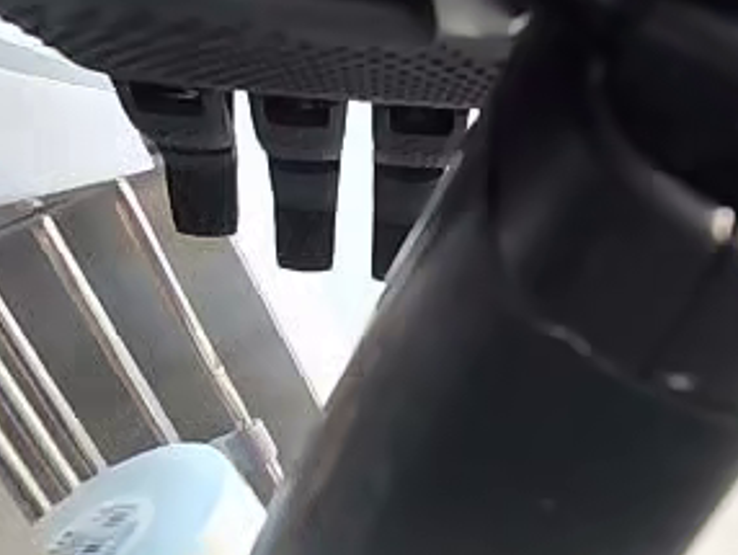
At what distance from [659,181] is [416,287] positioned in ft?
0.073

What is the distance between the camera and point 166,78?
8.2 cm

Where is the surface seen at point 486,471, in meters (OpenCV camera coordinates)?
(0.010, 0.017, 0.067)

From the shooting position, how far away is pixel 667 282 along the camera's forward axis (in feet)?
0.183

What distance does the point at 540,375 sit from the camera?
0.202ft

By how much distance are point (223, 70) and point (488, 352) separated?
3.9 centimetres

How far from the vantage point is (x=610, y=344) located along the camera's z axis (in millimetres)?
59

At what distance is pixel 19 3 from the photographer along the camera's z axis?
6.4cm

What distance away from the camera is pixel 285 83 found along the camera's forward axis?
81 mm

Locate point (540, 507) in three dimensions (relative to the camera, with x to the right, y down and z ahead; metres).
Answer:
(0.015, 0.020, 0.068)

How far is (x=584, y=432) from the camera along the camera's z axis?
63 mm

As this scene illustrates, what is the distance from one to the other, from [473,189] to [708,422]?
2.7 cm

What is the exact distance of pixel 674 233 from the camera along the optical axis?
54 mm

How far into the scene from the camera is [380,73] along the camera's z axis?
7.4 centimetres

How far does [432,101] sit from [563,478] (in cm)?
4.1

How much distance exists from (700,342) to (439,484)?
0.085 feet

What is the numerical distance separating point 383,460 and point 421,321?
0.014 metres

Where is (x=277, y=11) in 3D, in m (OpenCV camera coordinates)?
(-0.007, -0.020, 0.061)
